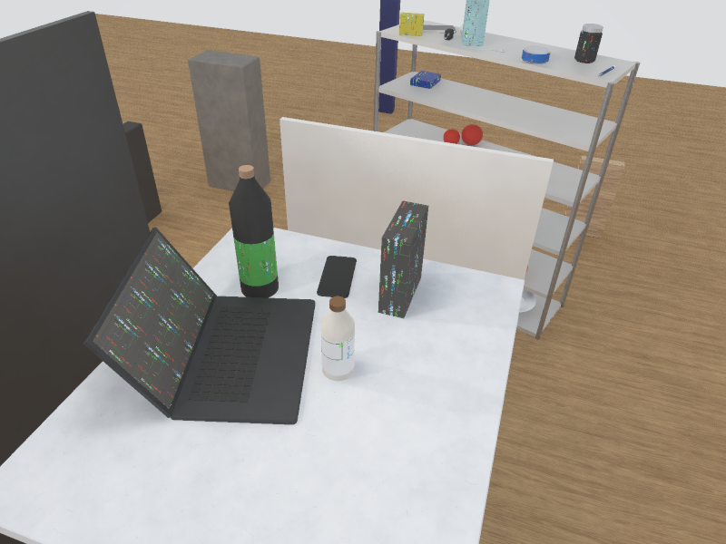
Question: How much more distant from the viewpoint is the phone seen at x=337, y=276 than the laptop seen at x=202, y=343?
Answer: approximately 0.6 feet

Question: Which is nearer in depth, the bottle seen at x=338, y=341 or the spot at pixel x=431, y=264?
Answer: the bottle seen at x=338, y=341

Question: the depth at the box seen at x=402, y=258?
Answer: approximately 3.8 feet

